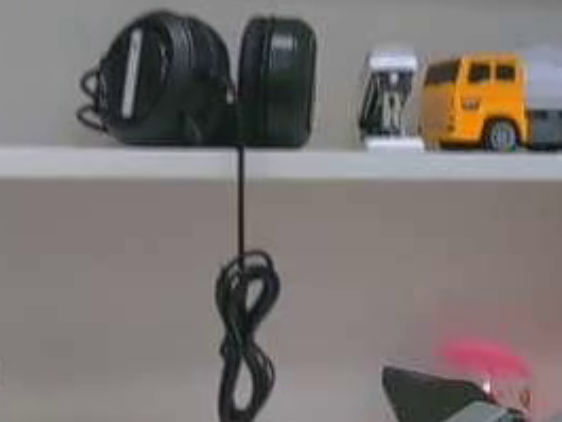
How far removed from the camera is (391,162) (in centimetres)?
57.7

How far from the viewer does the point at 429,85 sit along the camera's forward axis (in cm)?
76.0

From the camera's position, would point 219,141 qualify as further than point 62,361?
No

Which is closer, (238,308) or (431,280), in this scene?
(238,308)

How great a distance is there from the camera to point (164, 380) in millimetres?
775

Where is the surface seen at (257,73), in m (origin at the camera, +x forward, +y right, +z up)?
(0.569, -0.016, 0.094)

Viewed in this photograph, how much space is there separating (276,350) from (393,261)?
14.6cm

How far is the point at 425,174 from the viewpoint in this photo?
0.589 m

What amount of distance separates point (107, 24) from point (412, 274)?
38.6cm

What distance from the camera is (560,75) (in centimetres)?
74.4

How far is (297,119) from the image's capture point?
58.4 cm

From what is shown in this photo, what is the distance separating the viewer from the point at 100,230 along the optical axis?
74.6 cm

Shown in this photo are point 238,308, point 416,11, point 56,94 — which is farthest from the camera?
point 416,11

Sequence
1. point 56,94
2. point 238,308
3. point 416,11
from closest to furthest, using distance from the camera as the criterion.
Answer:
point 238,308
point 56,94
point 416,11

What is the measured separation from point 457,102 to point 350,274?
207mm

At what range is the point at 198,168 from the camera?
53.0cm

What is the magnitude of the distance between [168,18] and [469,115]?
28.4cm

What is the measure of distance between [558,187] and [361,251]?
22.5 centimetres

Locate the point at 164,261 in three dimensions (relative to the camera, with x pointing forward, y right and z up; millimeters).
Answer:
(768, -108, -48)

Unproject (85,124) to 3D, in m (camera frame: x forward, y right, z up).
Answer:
(0.689, -0.165, 0.074)

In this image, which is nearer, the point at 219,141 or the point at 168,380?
the point at 219,141

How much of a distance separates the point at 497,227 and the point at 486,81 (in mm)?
211

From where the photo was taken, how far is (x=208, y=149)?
0.552 metres
